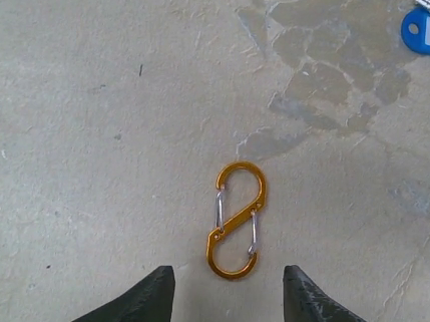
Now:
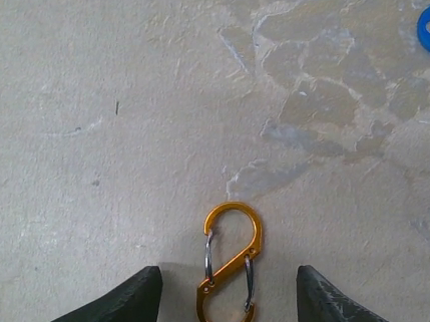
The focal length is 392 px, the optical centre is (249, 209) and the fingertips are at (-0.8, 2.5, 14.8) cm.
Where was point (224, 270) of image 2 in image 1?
[232, 221]
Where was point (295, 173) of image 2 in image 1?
[295, 141]
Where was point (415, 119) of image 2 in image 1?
[395, 104]
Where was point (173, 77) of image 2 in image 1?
[194, 48]
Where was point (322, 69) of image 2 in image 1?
[322, 54]
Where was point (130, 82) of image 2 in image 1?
[154, 48]
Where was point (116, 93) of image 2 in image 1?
[141, 57]
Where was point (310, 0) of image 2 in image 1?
out of view
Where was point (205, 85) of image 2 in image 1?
[222, 58]
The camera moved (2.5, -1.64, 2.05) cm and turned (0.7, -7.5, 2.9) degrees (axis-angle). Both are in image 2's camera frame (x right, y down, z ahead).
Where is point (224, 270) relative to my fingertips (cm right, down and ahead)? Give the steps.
Same point in image 1: (232, 221)
Lens distortion: small
Without the rotation = (232, 221) rotated by (-0.7, 7.5, -2.9) degrees = (284, 225)
Shift in x = 284 − 224 = 60 px
Pixels from centre = 284 − 249 = 35 px
Depth = (focal length × move right − pixels from centre × move ahead) ÷ shift = (392 × 2.5 − 35 × 2.05) ÷ 60 = (980 − 71.75) ÷ 60 = 908.25 ÷ 60 = 15.1 cm
Right of the camera = (x − centre x) × depth ÷ focal length = (224 − 249) × 15.1 ÷ 392 = -1.0 cm
Down from the camera = (y − centre y) × depth ÷ focal length = (270 − 209) × 15.1 ÷ 392 = 2.3 cm
Offset = (right, down, depth) − fingertips = (-1.0, 2.3, 15.1) − (-0.8, 2.5, 14.8) = (-0.2, -0.2, 0.3) cm
Would closing now pinch that exact spot? yes
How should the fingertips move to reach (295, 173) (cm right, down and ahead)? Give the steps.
Same point in image 1: (295, 141)
Lens distortion: small
Without the rotation = (295, 141) rotated by (-0.7, 7.5, -2.9) degrees = (344, 141)
Shift in x = 344 − 295 = 49 px
Pixels from centre = 344 − 249 = 95 px
Depth = (focal length × move right − pixels from centre × move ahead) ÷ shift = (392 × 2.5 − 95 × 2.05) ÷ 49 = (980 − 194.75) ÷ 49 = 785.25 ÷ 49 = 16.0 cm
Right of the camera = (x − centre x) × depth ÷ focal length = (295 − 249) × 16.0 ÷ 392 = 1.9 cm
Down from the camera = (y − centre y) × depth ÷ focal length = (173 − 209) × 16.0 ÷ 392 = -1.5 cm
Offset = (right, down, depth) − fingertips = (1.9, -1.5, 16.0) − (-0.8, 2.5, 14.8) = (2.7, -4.0, 1.2) cm
Would closing now pinch that exact spot? no
